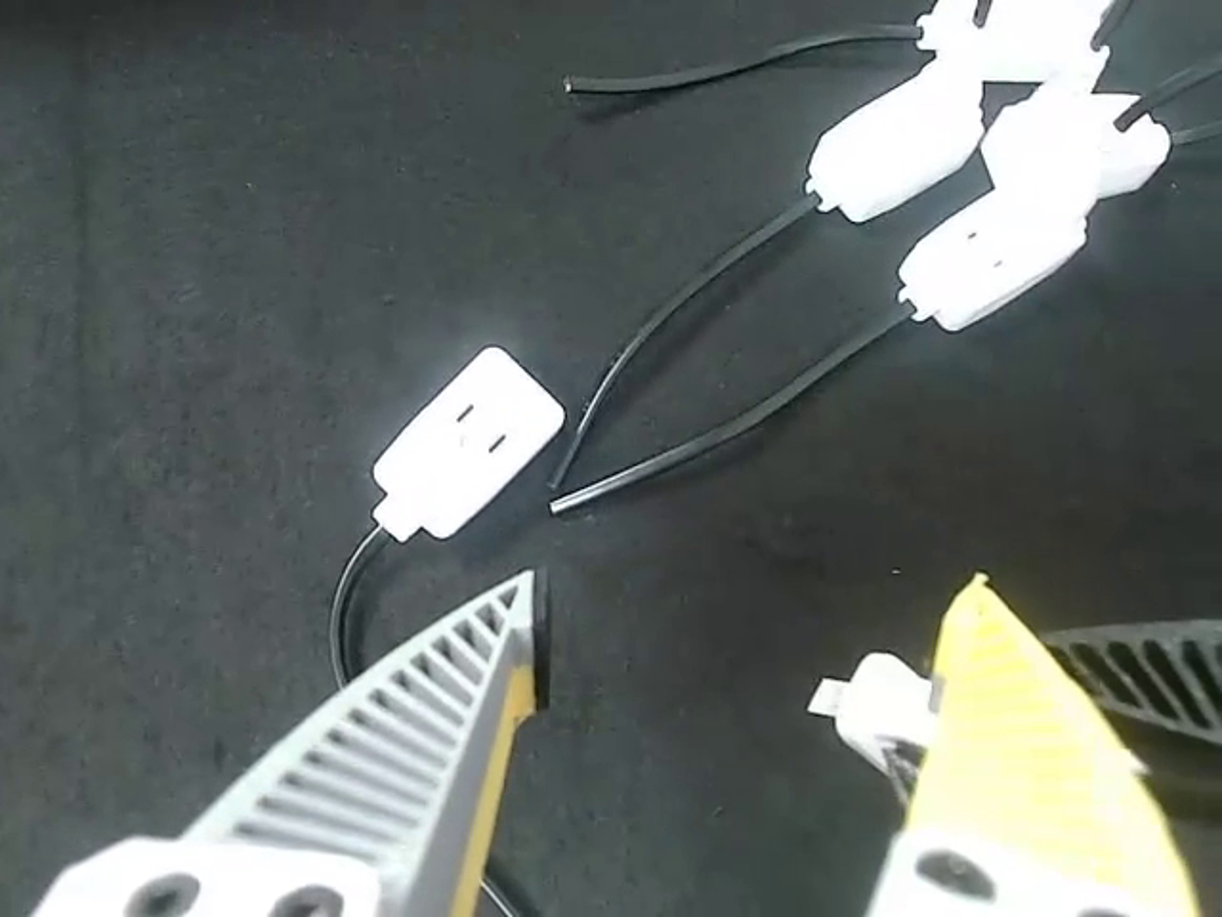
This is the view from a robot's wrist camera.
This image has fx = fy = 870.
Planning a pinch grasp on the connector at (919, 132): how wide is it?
1.3 inches.
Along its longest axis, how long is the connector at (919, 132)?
2.3 inches.
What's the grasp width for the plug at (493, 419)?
1.2 inches.
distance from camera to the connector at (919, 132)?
10.7 inches.
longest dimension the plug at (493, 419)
2.2 inches.
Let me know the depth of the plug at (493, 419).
9.2 inches.
